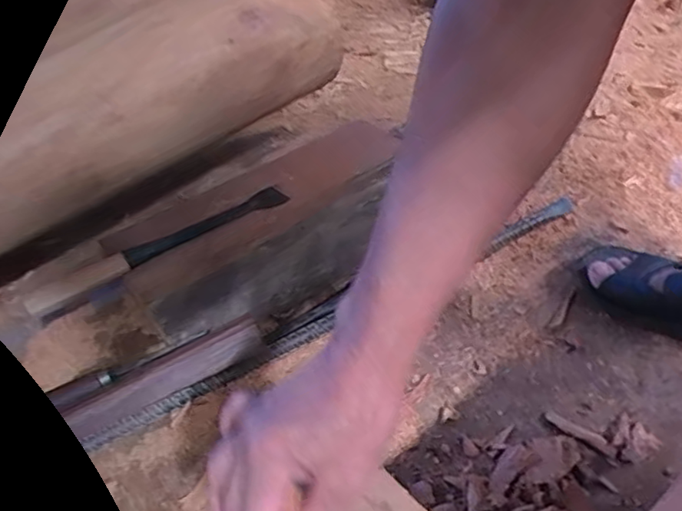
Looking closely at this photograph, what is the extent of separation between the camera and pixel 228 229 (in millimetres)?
800

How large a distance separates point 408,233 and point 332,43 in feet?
2.265

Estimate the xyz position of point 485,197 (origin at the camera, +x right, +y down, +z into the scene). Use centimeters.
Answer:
(7.1, -2.8, 29.4)

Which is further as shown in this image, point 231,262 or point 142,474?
point 231,262

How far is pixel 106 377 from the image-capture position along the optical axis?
689 millimetres

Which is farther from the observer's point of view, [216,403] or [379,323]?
[216,403]

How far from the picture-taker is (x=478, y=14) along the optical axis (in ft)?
0.883

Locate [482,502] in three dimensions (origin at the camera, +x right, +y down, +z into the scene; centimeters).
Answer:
(13.3, 23.2, 56.4)

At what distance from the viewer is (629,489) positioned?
574 mm

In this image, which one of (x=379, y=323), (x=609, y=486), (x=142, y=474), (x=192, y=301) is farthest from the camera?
(x=192, y=301)

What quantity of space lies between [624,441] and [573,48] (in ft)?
1.581

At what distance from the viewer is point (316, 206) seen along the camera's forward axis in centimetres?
85.2

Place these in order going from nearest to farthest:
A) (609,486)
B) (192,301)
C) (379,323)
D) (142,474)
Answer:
(379,323) < (609,486) < (142,474) < (192,301)

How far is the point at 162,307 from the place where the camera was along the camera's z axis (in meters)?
0.715

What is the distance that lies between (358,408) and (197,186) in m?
0.774

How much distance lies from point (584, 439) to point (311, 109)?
80.6cm

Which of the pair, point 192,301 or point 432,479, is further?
point 192,301

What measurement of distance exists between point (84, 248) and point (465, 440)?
24.04 inches

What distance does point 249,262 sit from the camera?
2.481 feet

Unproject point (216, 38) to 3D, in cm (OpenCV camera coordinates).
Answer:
(-16.2, -28.2, 78.2)

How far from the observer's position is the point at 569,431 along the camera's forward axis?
2.050ft

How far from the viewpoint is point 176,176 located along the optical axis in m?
0.995

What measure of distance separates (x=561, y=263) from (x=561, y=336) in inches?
4.53
